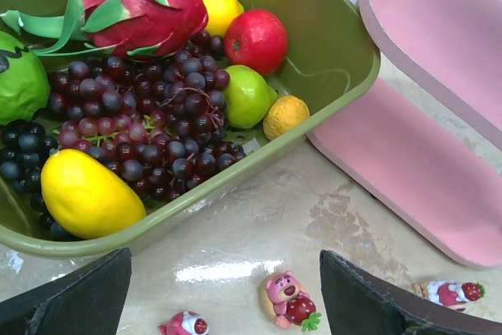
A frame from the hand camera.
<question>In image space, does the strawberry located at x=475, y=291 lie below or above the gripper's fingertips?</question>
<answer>below</answer>
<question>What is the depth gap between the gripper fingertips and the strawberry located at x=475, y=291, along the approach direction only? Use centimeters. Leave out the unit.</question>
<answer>8.7</answer>
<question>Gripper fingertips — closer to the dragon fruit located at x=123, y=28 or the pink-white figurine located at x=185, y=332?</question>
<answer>pink-white figurine</answer>
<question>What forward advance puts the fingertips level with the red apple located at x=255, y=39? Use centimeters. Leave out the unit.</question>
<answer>31.2</answer>
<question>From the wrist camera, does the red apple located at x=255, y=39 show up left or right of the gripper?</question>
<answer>right</answer>
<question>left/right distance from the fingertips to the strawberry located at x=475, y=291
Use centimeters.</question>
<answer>right by 27.9</answer>
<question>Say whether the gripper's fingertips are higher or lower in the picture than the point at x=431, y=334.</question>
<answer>higher</answer>
